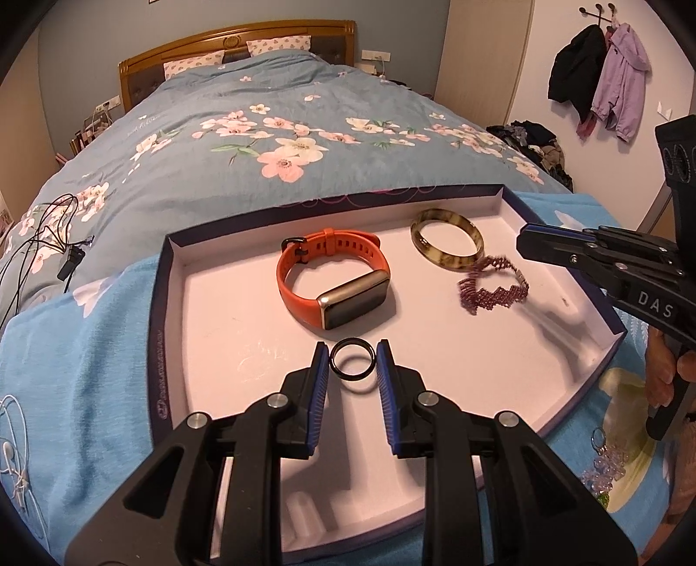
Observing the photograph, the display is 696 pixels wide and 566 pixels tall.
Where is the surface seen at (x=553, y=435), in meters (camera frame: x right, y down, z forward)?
(0.126, 0.096, 0.109)

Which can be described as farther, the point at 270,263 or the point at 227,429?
the point at 270,263

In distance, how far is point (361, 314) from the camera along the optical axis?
0.504ft

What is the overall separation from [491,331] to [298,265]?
0.135 metres

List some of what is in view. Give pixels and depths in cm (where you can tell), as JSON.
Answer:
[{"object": "orange-strapped smartwatch", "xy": [335, 283]}, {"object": "black ring", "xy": [353, 377]}, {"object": "mottled bangle", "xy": [444, 264]}, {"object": "purple beaded bracelet", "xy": [500, 296]}, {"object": "shallow white-lined tray", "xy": [331, 209], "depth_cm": 18.4}]

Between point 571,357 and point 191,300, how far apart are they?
0.893 feet

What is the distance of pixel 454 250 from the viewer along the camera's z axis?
19.8cm

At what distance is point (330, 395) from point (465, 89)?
2448mm

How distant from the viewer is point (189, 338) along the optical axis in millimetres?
136

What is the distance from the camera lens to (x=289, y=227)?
179mm

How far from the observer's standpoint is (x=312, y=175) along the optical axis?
1.209ft

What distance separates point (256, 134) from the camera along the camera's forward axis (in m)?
0.425

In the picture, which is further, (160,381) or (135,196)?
(135,196)

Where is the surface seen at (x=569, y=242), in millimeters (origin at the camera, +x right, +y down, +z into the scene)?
(122, -21, 112)

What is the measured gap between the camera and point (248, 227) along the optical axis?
0.556ft

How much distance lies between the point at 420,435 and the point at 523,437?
0.102 feet

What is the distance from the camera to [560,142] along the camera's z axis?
1.097m
